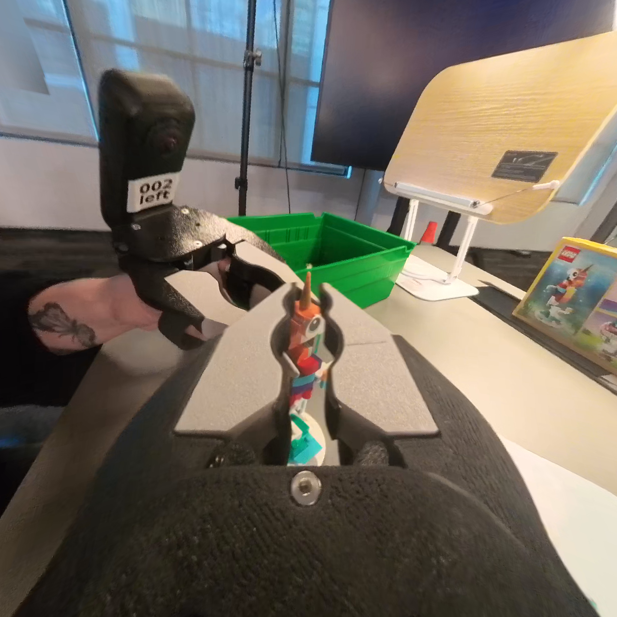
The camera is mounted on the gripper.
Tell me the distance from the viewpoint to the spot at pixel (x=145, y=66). Around 2.03 metres.
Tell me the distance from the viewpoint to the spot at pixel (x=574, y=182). Around 3.56 metres.
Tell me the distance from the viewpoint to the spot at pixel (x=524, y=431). Around 0.25 metres.
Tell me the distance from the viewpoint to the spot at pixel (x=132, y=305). Around 0.20 metres.
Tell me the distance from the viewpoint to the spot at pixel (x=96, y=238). Around 2.42 metres.
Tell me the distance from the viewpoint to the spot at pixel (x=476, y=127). Around 0.44 metres.
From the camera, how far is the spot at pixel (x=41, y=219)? It's roughly 2.30 metres from the lens.
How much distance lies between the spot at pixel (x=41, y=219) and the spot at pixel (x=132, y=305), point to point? approx 3.16 metres
